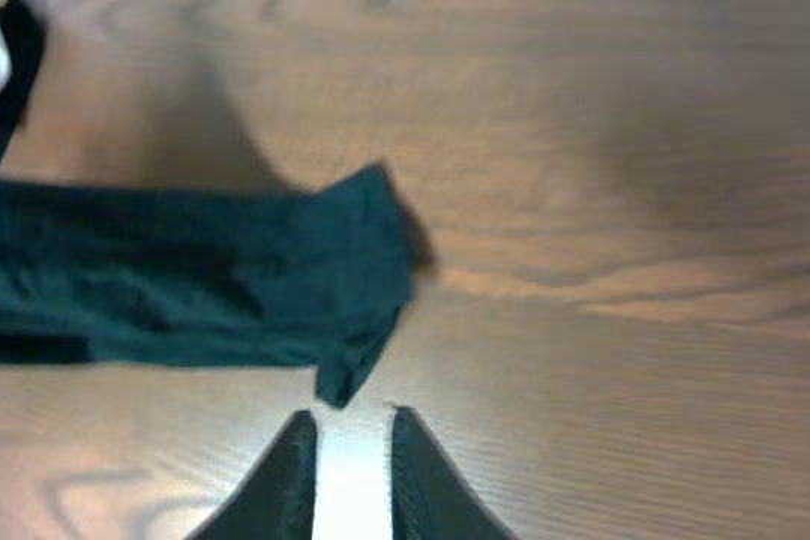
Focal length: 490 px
From the fingertips, how far forward (along the gripper axis) is the dark fabric near 170,287?
[A] 37.8 cm
[B] 24.6 cm
[C] 58.0 cm
[D] 16.0 cm
[B]
Am I to the right of the dark fabric near 170,287, meaning I should slide left?
[A] Yes
[B] No
[A]
